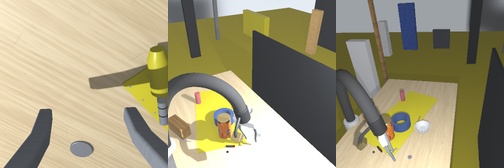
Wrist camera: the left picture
> How far is it from the plug at (160, 80) over to the coin at (80, 148)? Give it in millimetres. No need to be exact.
About 102 millimeters.
> How far is it from point (71, 4) over to point (147, 31)? Give it in millimetres. No need to be exact.
About 49 millimeters.
> How far is it from point (116, 142) over to point (26, 16)? Give it in millimetres. No need to be exact.
About 127 millimeters.
> How far is it from point (131, 100) over to point (24, 0)? Give it in millimetres. No need to be exact.
About 103 millimeters.
> Point (116, 142) — depth? Give it in millimetres. No need to be exact.
About 208 millimeters.
> Which is the far one, the coin at (80, 148) or point (71, 4)?
The coin at (80, 148).
